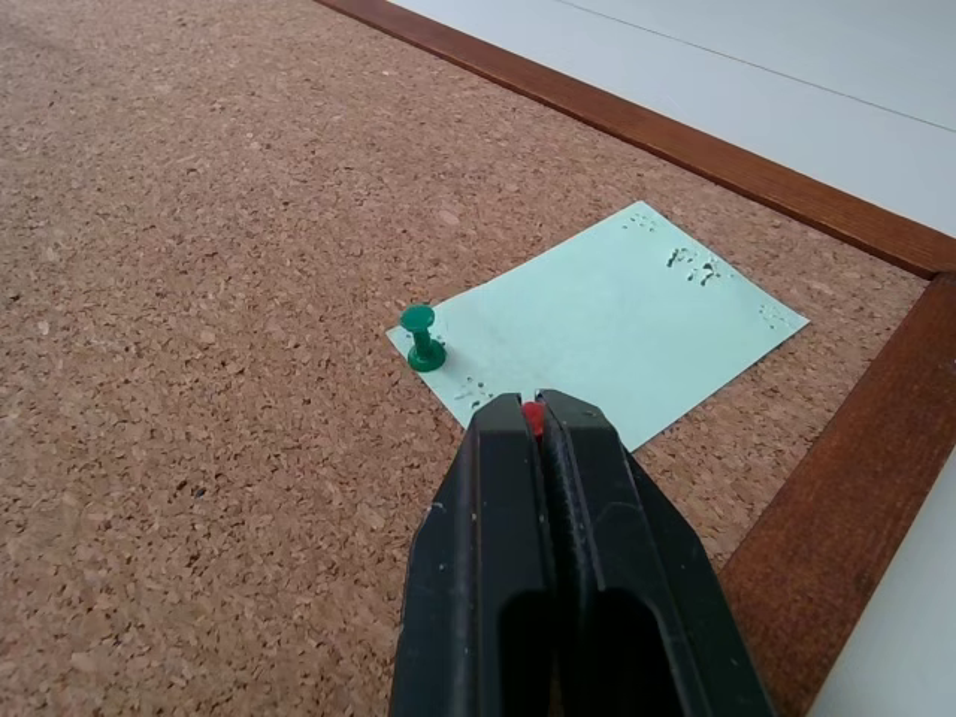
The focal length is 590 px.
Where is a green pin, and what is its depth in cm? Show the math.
Location: (423, 336)
Endpoints: (414, 305), (430, 371)
Size in the image = sqrt((430 - 414)**2 + (371 - 305)**2) = 68 px
Actual size ~ 1.4 cm
Distance from the camera = focal length * actual size / size in the image = 590 * 1.4 / 68 = 12.1 cm
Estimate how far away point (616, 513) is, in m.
0.07
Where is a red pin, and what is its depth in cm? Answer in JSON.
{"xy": [529, 413], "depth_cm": 9.2}
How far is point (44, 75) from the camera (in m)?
0.20
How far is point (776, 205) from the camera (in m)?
0.15
